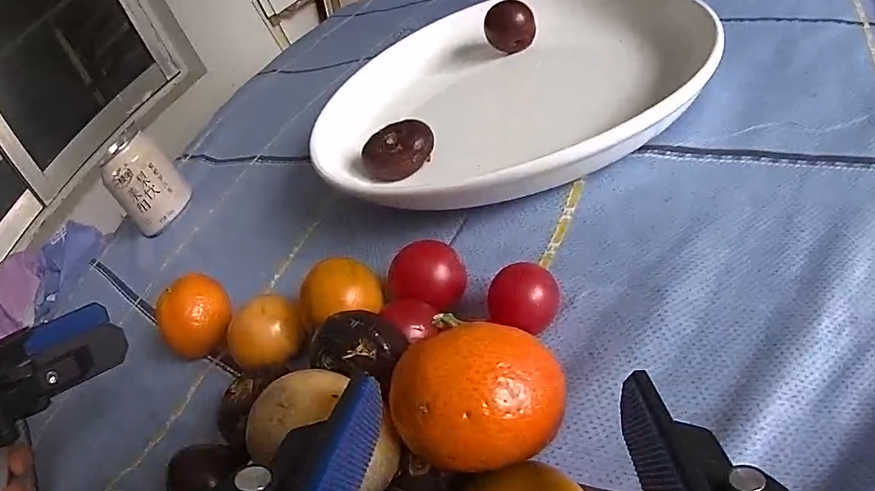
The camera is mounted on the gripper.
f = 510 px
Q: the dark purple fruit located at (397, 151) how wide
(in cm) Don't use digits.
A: Four centimetres
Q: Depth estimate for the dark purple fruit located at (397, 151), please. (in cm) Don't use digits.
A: Twenty-six centimetres
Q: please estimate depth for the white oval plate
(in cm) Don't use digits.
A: Thirty centimetres
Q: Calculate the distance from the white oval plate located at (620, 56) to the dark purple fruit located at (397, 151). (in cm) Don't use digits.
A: Sixteen centimetres
